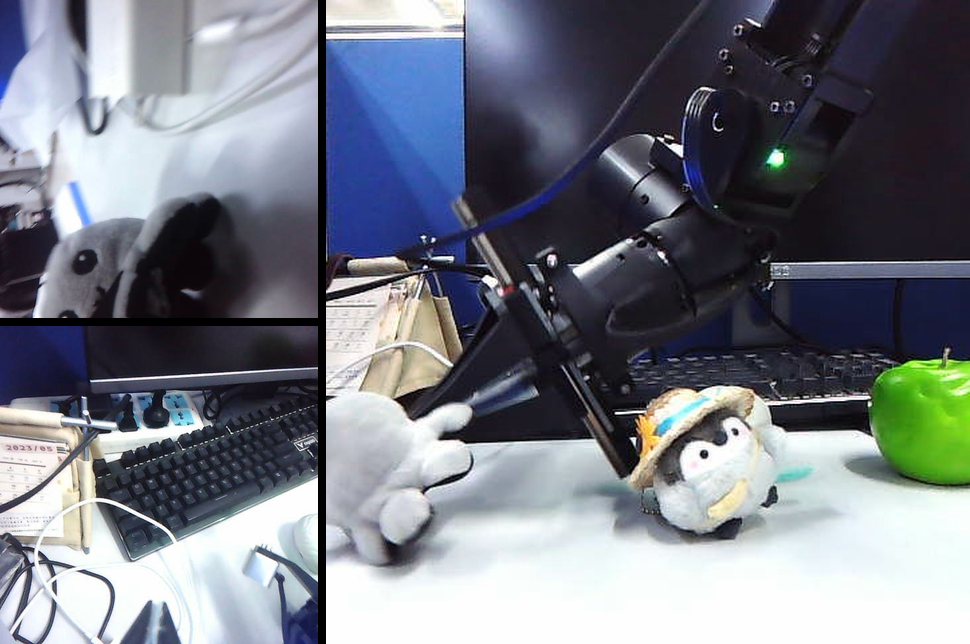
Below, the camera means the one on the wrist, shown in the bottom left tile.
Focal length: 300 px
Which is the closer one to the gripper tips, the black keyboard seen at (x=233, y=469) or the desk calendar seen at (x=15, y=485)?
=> Measured against the black keyboard seen at (x=233, y=469) and the desk calendar seen at (x=15, y=485), the gripper tips sit closer to the desk calendar.
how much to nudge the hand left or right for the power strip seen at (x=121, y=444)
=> The side-to-side move that centers the gripper on the power strip seen at (x=121, y=444) is 85 mm to the left.
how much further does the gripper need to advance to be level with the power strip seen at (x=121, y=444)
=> The forward offset of the power strip seen at (x=121, y=444) from the gripper's fingertips along the gripper's pointing direction is 333 mm.
